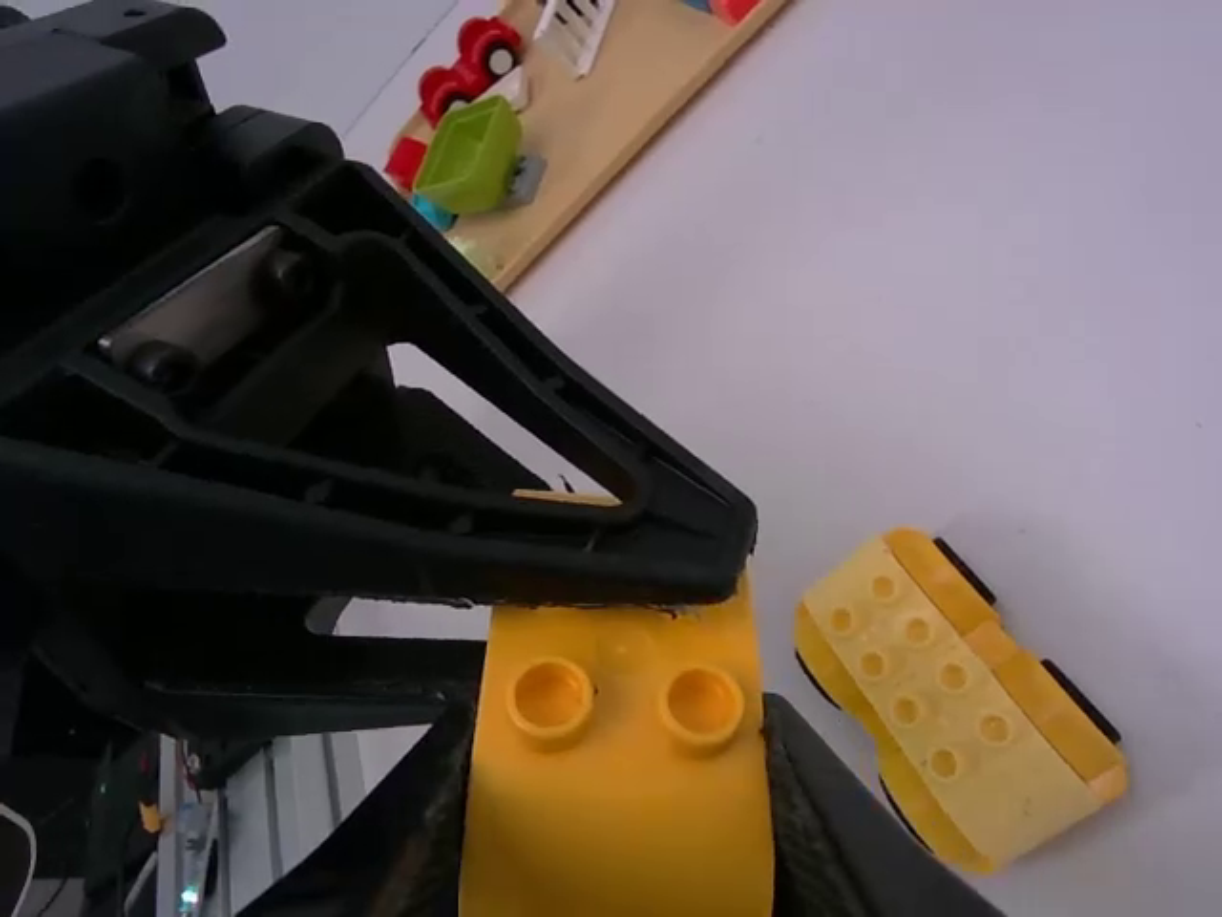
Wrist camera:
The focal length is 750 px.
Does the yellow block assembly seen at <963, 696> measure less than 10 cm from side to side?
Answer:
Yes.
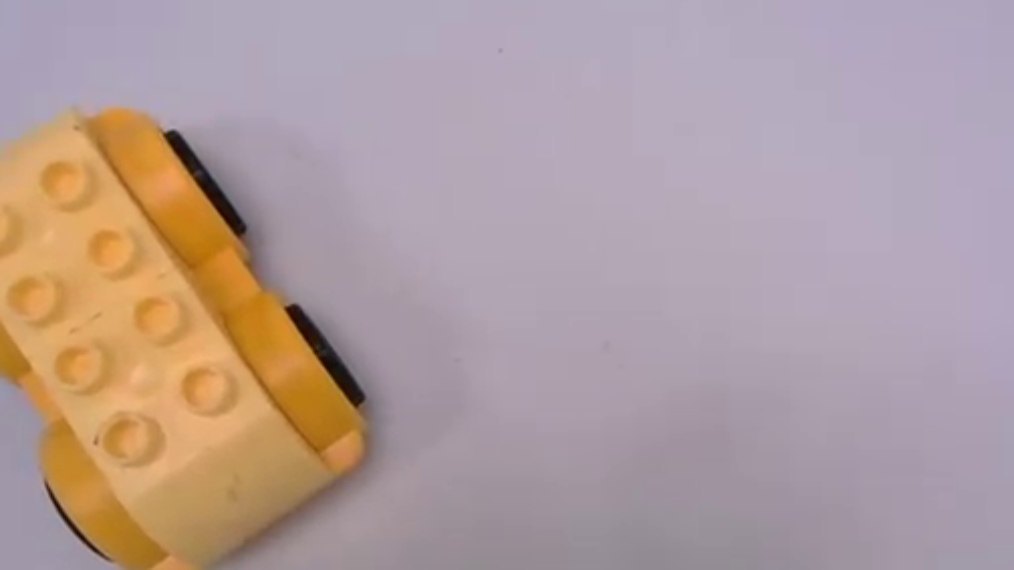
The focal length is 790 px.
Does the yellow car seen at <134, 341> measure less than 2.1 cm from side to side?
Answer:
No.
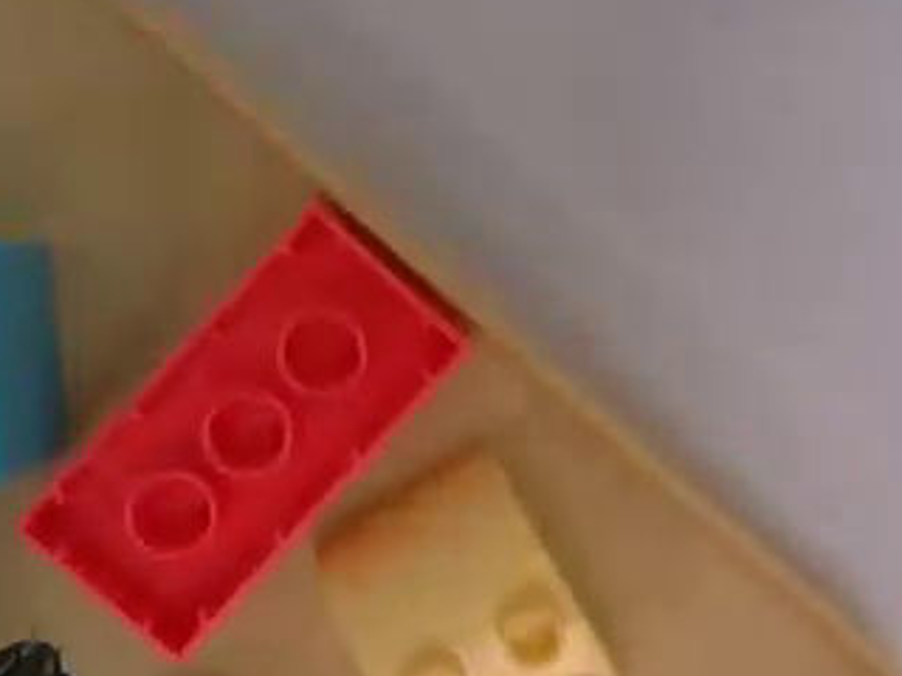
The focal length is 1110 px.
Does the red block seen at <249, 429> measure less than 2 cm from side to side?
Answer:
No.
